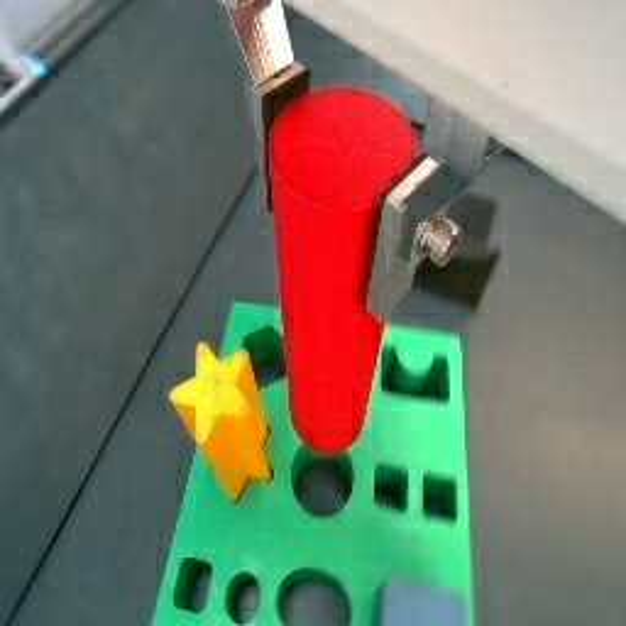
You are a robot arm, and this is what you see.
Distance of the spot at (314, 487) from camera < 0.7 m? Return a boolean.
True

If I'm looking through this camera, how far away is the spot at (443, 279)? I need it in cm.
Approximately 43.4 cm.

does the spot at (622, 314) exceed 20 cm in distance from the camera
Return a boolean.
True

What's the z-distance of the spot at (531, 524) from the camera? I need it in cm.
Approximately 34.1 cm.

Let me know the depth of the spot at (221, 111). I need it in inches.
Approximately 20.5 in.

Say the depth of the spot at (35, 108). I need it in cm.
Approximately 37.4 cm.

